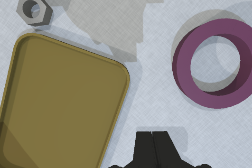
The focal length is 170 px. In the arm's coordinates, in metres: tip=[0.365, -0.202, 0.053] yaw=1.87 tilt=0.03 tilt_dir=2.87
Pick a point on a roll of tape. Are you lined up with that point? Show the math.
Roll of tape: pixel (245, 72)
Spot straight below the gripper: (143, 101)
Offset right in the image ≈ 0.132 m
Offset up in the image ≈ 0.040 m
Image right, in the arm's axes = (cos(yaw), sin(yaw)) = (cos(1.87), sin(1.87)) = (-0.295, 0.956)
Image up, in the arm's axes = (-sin(yaw), cos(yaw)) = (-0.956, -0.295)
Move = offset right · image right + offset up · image up = 0.132 · (-0.295, 0.956) + 0.040 · (-0.956, -0.295) = (-0.077, 0.114) m
Target = tip + move = (0.365, -0.202) + (-0.077, 0.114) = (0.288, -0.088) m
Length of the move = √((-0.077)² + 0.114²) = 0.138 m
Lined up (within 0.02 m)? 0.138 ≥ 0.02, so no
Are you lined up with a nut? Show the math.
Nut: pixel (27, 14)
Spot straight below the gripper: (143, 101)
Offset right in the image ≈ -0.141 m
Offset up in the image ≈ 0.116 m
Image right, in the arm's axes = (cos(yaw), sin(yaw)) = (cos(1.87), sin(1.87)) = (-0.295, 0.956)
Image up, in the arm's axes = (-sin(yaw), cos(yaw)) = (-0.956, -0.295)
Move = offset right · image right + offset up · image up = -0.141 · (-0.295, 0.956) + 0.116 · (-0.956, -0.295) = (-0.069, -0.169) m
Target = tip + move = (0.365, -0.202) + (-0.069, -0.169) = (0.296, -0.371) m
Length of the move = √((-0.069)² + (-0.169)²) = 0.183 m
Lined up (within 0.02 m)? 0.183 ≥ 0.02, so no
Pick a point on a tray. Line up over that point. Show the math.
Tray: pixel (57, 107)
Spot straight below the gripper: (143, 101)
Offset right in the image ≈ -0.121 m
Offset up in the image ≈ -0.005 m
Image right, in the arm's axes = (cos(yaw), sin(yaw)) = (cos(1.87), sin(1.87)) = (-0.295, 0.956)
Image up, in the arm's axes = (-sin(yaw), cos(yaw)) = (-0.956, -0.295)
Move = offset right · image right + offset up · image up = -0.121 · (-0.295, 0.956) + (-0.005) · (-0.956, -0.295) = (0.040, -0.114) m
Target = tip + move = (0.365, -0.202) + (0.040, -0.114) = (0.405, -0.316) m
Length of the move = √(0.040² + (-0.114)²) = 0.121 m
Lined up before the move (within 0.02 m)? 0.121 ≥ 0.02, so no
